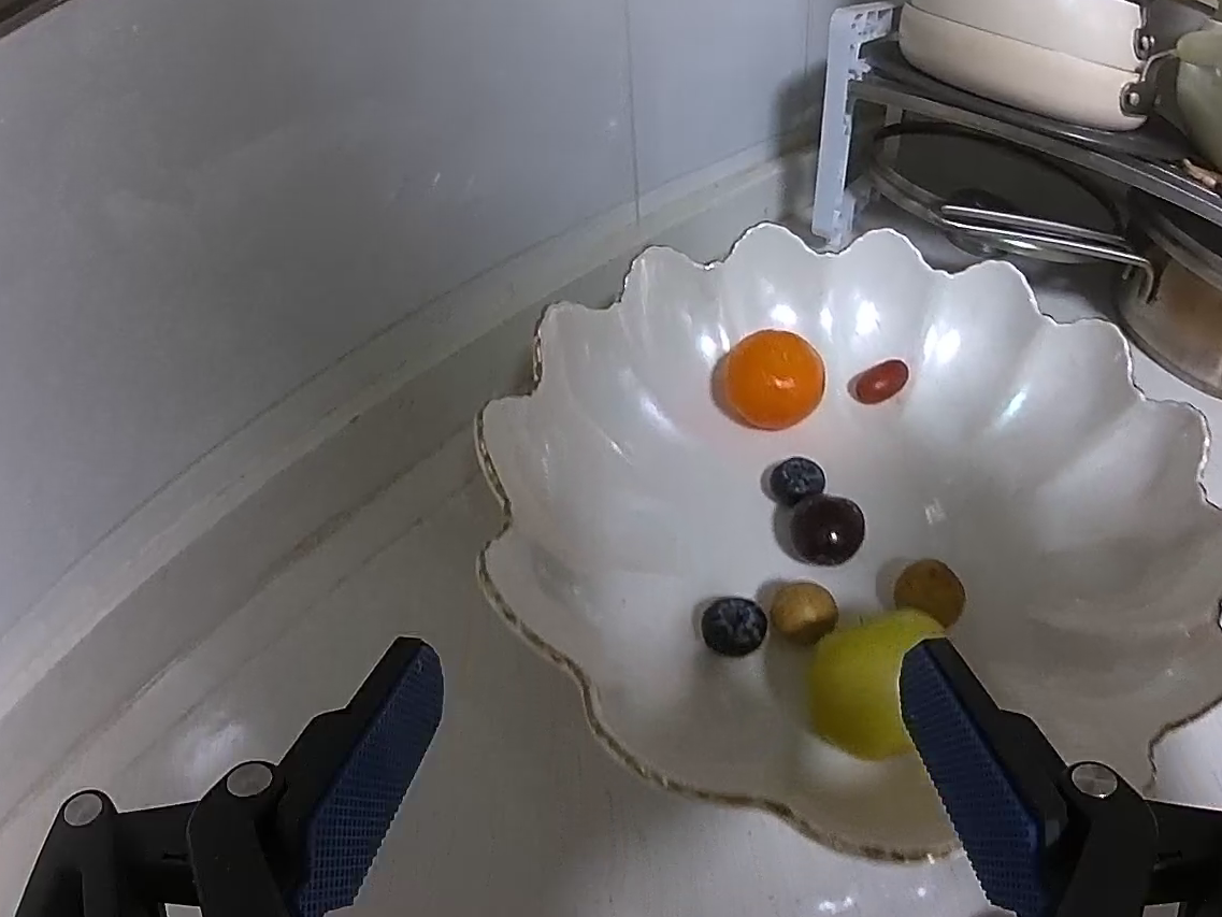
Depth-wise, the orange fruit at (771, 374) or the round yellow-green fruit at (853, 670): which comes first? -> The round yellow-green fruit.
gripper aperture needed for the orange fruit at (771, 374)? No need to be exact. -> Approx. 5 centimeters.
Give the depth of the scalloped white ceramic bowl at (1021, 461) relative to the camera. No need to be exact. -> Approx. 27 centimeters.
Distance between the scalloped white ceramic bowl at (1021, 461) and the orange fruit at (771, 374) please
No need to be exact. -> Approx. 12 centimeters.
